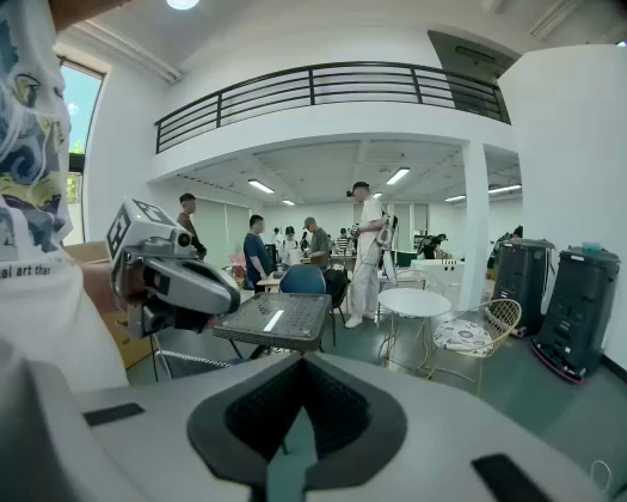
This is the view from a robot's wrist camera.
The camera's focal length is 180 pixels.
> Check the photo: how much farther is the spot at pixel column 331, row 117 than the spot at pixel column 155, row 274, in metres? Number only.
1.98
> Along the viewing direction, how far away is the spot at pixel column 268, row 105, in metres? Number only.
2.36
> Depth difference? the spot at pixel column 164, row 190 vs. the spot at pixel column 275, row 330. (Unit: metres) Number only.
2.34
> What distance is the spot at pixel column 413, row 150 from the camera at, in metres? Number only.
2.99
